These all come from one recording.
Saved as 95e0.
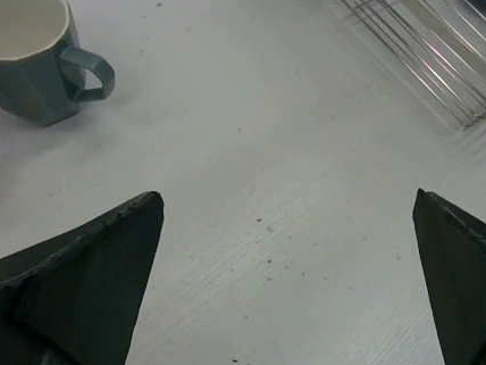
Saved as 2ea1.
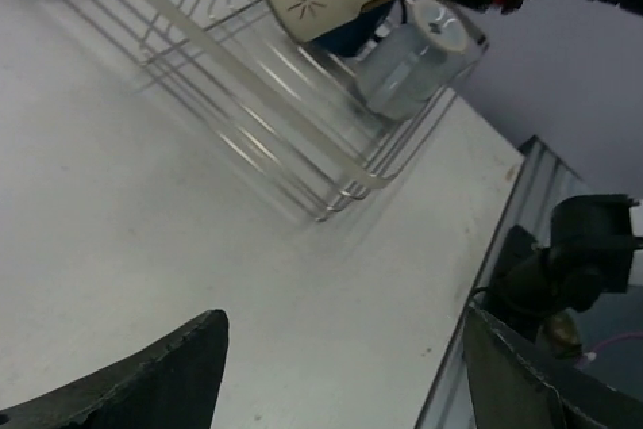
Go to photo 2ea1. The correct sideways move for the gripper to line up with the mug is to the right.
